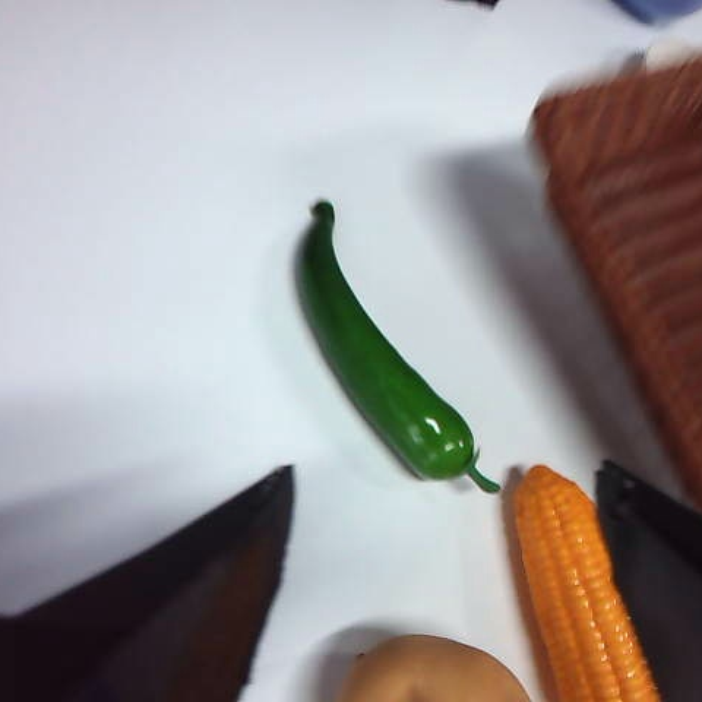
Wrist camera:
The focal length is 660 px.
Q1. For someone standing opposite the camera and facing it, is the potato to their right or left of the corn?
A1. right

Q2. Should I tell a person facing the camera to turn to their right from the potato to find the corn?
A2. no

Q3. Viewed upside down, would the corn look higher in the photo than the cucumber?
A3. yes

